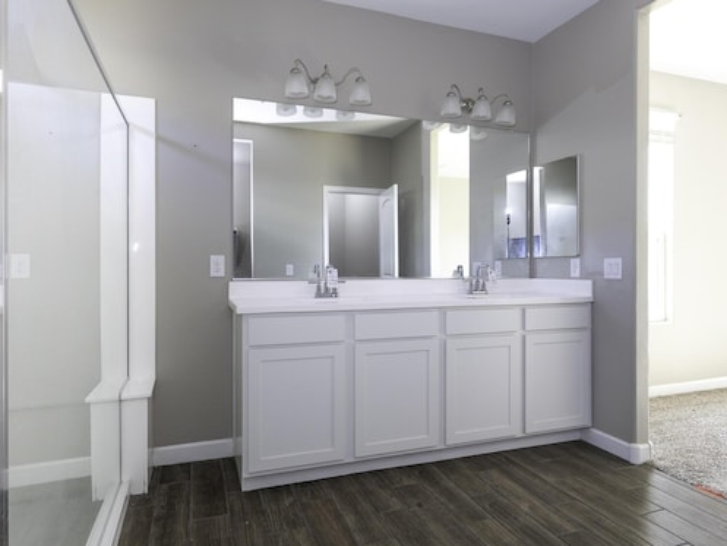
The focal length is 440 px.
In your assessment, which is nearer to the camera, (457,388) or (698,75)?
(457,388)

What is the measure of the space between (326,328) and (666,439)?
2152 mm

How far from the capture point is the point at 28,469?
1029 mm

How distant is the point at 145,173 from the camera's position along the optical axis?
7.35 feet

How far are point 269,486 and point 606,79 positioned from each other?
281cm

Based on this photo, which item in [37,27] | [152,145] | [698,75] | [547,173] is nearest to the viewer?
[37,27]

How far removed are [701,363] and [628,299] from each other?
190cm

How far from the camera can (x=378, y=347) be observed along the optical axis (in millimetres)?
2177

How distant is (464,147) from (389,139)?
54 centimetres

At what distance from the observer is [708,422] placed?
114 inches

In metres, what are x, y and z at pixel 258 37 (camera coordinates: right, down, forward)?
(-0.59, -1.32, 2.45)

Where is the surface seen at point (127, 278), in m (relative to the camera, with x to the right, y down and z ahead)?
(-1.17, 0.03, 2.20)

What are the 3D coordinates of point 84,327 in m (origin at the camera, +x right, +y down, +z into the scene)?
(-0.96, 0.18, 1.52)

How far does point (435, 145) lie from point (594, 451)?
6.66 feet

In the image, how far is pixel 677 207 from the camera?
353 cm

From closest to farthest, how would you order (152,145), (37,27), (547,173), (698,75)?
(37,27), (152,145), (547,173), (698,75)

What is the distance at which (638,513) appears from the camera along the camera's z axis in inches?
73.4

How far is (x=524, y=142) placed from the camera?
121 inches

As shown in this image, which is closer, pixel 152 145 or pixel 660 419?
pixel 152 145

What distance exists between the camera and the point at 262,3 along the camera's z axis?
2.45m

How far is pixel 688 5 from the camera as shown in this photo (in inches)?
103

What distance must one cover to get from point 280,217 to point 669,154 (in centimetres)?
312
